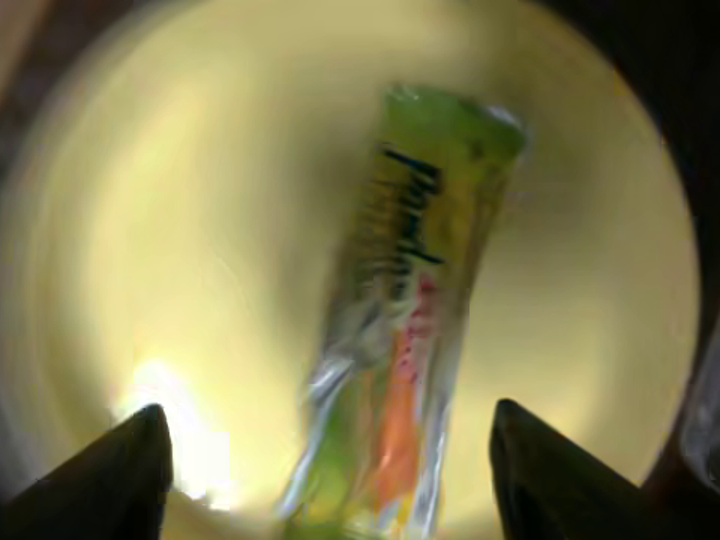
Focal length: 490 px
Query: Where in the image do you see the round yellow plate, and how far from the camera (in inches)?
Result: (x=146, y=225), 5.6 inches
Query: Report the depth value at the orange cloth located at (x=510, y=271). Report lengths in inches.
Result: I can't answer that: there isn't an orange cloth in the photo.
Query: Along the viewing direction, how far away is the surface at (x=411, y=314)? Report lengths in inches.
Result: Looks like 5.6 inches.
